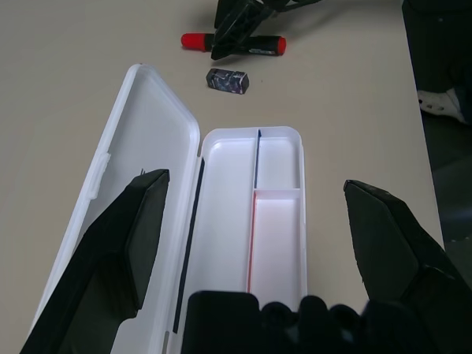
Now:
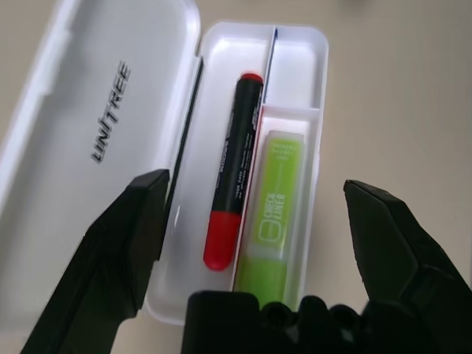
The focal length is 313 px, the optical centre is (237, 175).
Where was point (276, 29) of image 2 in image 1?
[259, 130]
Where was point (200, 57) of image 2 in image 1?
[201, 157]
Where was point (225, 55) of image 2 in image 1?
[221, 153]
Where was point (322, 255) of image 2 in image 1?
hidden
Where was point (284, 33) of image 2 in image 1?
[265, 132]
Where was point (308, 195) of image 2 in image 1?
[300, 260]
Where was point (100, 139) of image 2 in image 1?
hidden
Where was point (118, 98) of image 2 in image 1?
hidden
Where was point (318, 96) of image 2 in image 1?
[299, 178]
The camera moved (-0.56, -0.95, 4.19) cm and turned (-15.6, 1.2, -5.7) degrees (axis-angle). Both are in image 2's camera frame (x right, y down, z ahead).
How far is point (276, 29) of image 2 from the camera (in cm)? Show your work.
Same point in image 1: (259, 130)
Lens distortion: small
Corrected for the turn = (259, 130) rotated by (15.6, -1.2, 5.7) degrees = (263, 40)
Parallax in x = 263 - 276 = -13 px
Pixels from centre = 263 - 237 = 26 px
Depth = (focal length * move right - pixels from centre * move ahead) / parallax = (313 * (-0.56) - 26 * 4.19) / (-13) = (-175.28 - 108.94) / (-13) = -284.22 / (-13) = 21.9 cm
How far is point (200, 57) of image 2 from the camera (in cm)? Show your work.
Same point in image 1: (201, 157)
Lens distortion: small
Corrected for the turn = (201, 157) rotated by (15.6, -1.2, 5.7) degrees = (199, 64)
Parallax in y = 64 - 57 = 7 px, too small to triangulate
Estimated depth ~ 21.7 cm
